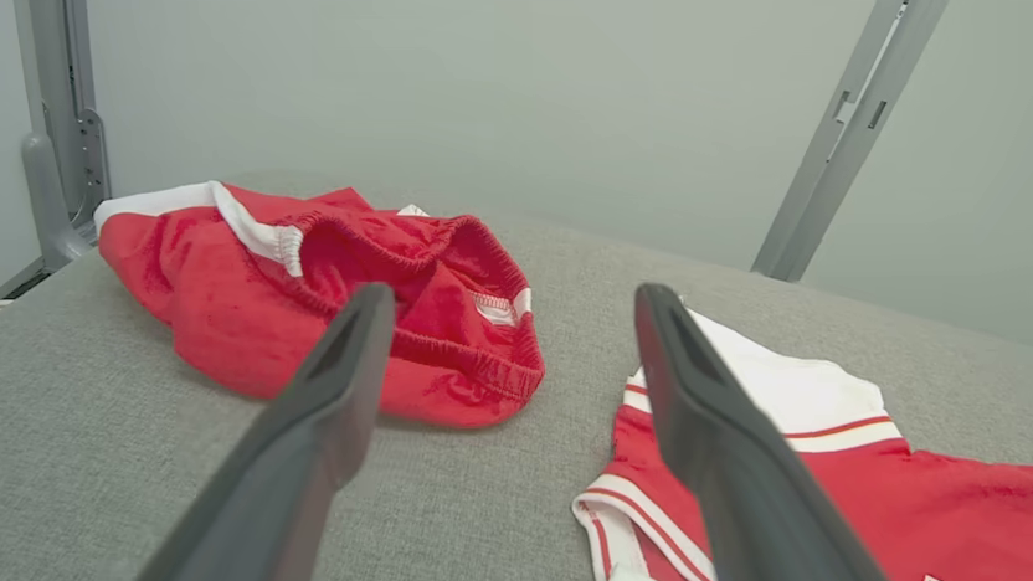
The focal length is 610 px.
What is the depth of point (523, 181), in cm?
83.7
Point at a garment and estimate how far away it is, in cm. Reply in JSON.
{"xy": [242, 262], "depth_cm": 31.2}
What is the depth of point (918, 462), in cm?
32.3
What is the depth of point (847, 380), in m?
0.365
